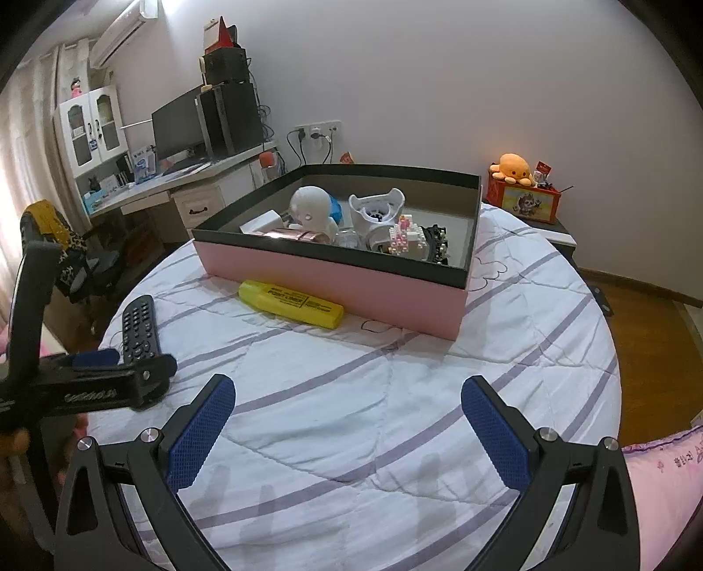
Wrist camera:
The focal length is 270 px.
Input: what is distance of the point at (264, 349) to the camera
Output: roughly 195mm
Input: I'd like to know the distance between the point at (390, 324) and the point at (426, 315).
Output: roughly 31mm
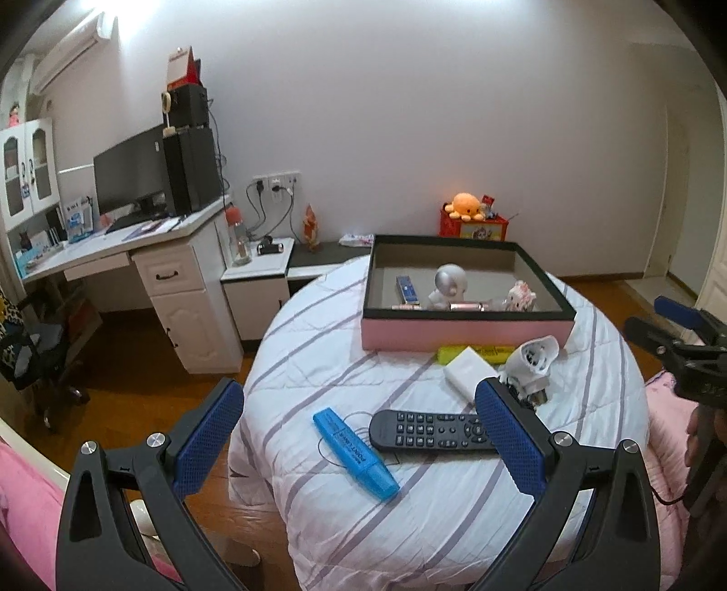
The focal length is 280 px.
Input: what is distance of the point at (153, 384) to the camera
Output: roughly 1129mm
Input: I'd like to know the distance between the point at (186, 400) and the point at (153, 384).
Output: roughly 276mm
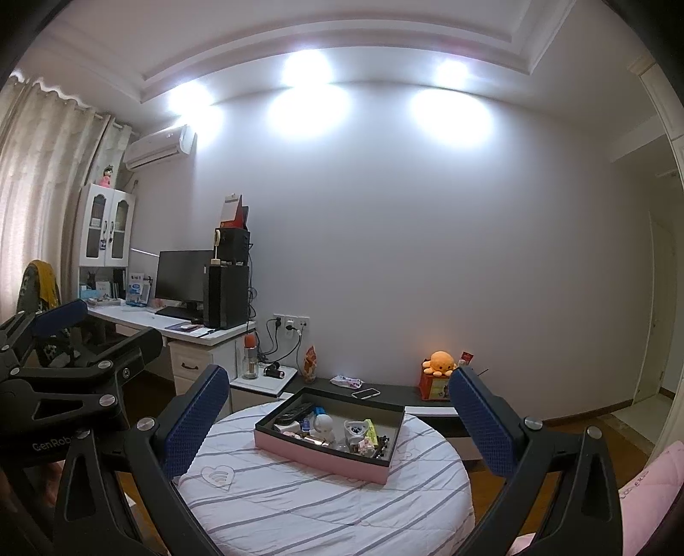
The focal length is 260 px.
Input: what is distance of the point at (181, 188) to the camera
Output: roughly 1787mm
Input: I'd like to know the distance between the point at (314, 431) and the point at (266, 315).
Output: roughly 1285mm
